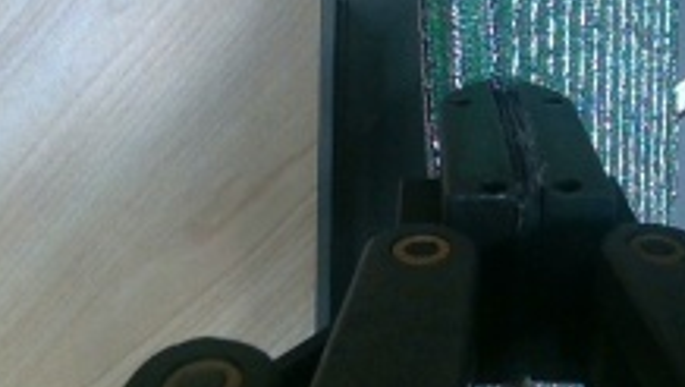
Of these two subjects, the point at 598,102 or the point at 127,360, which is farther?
the point at 127,360

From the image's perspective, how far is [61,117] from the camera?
0.615ft

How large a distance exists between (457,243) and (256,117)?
0.385 ft

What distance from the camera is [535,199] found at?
80mm

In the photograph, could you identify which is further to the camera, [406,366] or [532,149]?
[532,149]

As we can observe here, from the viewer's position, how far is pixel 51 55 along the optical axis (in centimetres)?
18.4

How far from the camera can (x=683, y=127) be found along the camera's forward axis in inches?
6.92

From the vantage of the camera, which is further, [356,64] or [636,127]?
[356,64]

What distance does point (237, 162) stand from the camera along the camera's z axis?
7.35 inches

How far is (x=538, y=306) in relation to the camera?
3.26 inches

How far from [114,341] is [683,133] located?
0.540 feet

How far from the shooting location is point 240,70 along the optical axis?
7.17 inches

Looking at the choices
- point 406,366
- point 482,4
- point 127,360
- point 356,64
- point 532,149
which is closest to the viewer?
point 406,366

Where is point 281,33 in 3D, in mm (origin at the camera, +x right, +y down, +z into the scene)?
(-16, -42, 179)

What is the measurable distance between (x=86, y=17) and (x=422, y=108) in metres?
0.09

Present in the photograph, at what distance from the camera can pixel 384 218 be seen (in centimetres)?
18.4

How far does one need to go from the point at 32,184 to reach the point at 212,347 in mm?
143

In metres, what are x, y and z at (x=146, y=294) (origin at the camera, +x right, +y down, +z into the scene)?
(-0.051, 0.026, 0.195)

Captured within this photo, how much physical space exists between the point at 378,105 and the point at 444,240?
10.7 cm

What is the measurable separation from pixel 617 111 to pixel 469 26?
0.160 feet

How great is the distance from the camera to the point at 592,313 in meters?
0.08

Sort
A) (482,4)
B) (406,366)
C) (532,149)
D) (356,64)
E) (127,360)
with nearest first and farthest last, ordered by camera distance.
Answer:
(406,366) < (532,149) < (482,4) < (356,64) < (127,360)

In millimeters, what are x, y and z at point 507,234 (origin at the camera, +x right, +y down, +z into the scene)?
(20, 5, 81)
